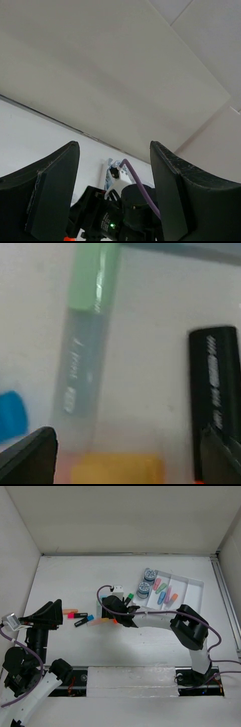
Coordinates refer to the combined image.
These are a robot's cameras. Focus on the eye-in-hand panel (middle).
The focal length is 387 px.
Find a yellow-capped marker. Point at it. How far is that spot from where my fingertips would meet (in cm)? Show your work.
Where the fingertips would meet: at (128, 434), depth ≈ 14.9 cm
Yellow-capped marker: at (116, 475), depth ≈ 19.1 cm
Ahead = object depth - fingertip depth = 19.1 - 14.9 = 4.2 cm
Right of the fingertips ≈ -0.7 cm
Down from the fingertips ≈ 2.6 cm
Total distance = √(ahead² + right² + down²) = √(4.2² + (-0.7)² + 2.6²) = 5.0 cm
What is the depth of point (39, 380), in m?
0.221
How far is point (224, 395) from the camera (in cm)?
18.0
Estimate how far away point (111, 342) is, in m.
0.209
